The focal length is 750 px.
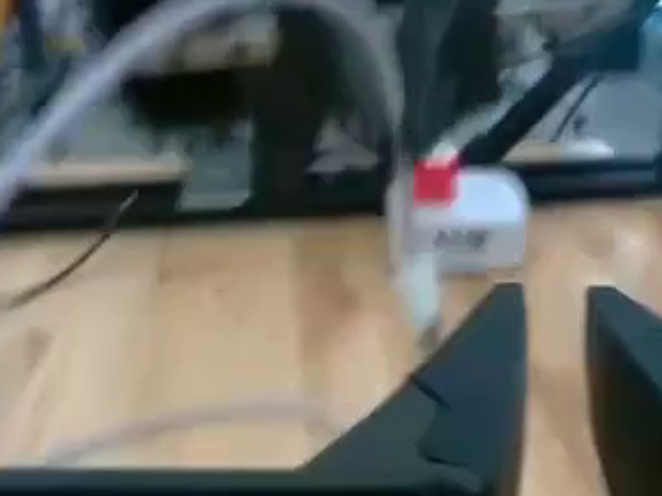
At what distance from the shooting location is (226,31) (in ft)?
0.882

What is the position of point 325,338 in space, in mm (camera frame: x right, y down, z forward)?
(-1, 55, 474)

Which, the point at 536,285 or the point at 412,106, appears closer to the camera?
the point at 412,106

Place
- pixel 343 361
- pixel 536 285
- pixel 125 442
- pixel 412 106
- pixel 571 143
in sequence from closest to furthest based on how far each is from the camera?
pixel 412 106
pixel 125 442
pixel 343 361
pixel 536 285
pixel 571 143

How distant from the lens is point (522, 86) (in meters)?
0.599

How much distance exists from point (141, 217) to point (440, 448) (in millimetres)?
588

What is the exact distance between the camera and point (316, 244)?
0.595m

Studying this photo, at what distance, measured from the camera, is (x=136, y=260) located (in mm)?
582

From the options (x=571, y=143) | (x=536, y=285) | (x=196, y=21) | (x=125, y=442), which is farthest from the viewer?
(x=571, y=143)

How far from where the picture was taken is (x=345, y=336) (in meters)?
0.475

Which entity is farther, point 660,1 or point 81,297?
point 660,1

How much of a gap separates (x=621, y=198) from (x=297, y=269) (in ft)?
1.028

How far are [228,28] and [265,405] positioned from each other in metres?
0.219

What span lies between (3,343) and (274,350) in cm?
15.8

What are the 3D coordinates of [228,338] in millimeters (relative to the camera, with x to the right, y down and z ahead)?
(-59, 54, 480)

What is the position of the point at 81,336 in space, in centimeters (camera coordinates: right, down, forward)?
(-14.5, 5.2, 49.3)

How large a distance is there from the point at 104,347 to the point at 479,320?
417 millimetres

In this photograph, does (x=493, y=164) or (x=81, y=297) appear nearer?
(x=81, y=297)

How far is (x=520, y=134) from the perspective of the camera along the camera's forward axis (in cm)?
61.6

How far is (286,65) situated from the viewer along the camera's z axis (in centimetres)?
27.7

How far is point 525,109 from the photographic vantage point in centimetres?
60.5

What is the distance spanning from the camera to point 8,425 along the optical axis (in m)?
0.417

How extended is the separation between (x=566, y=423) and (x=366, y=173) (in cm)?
33.7
